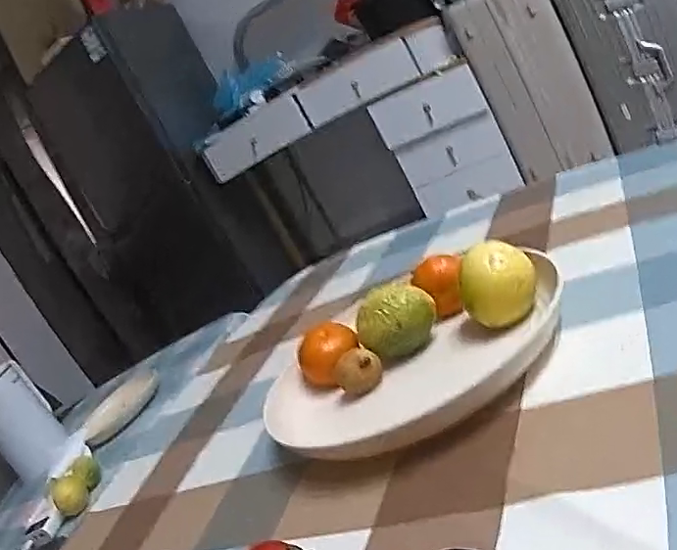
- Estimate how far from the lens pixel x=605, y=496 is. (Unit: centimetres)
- 19.4 centimetres
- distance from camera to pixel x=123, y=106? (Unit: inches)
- 84.4 inches
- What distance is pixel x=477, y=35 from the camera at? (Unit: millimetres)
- 1673 millimetres
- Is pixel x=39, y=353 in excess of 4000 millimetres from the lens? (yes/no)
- No
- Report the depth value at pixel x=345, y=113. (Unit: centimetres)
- 192.7 centimetres
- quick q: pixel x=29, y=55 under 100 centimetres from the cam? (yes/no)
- No
